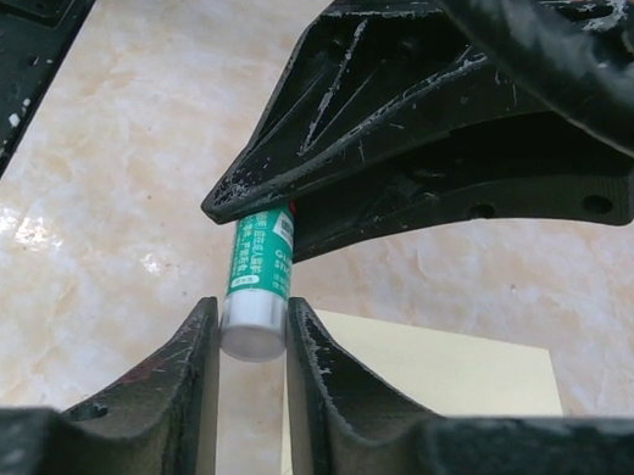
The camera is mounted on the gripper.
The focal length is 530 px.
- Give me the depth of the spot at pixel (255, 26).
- 495 mm.
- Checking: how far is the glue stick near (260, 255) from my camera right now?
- 154 mm.
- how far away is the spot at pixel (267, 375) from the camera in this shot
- 332 mm.
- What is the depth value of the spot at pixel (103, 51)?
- 409 mm.
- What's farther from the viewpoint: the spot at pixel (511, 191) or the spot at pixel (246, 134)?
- The spot at pixel (246, 134).
